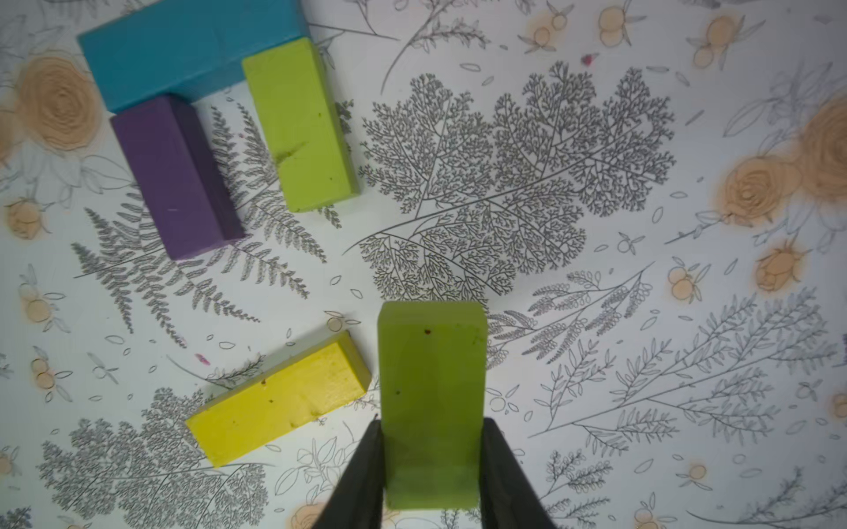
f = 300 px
Based on this photo, what's the distance between the lime green block near 302,128 and the tabletop near 595,366 in centimeters? Return JSON.
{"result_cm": 17.6}
how long is the thing, the yellow block near 279,398
[centimeters] Return JSON.
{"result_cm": 9.1}
In this picture, how far from the camera is the teal block near 183,50 in centimeters? Return JSON.
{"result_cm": 12.2}
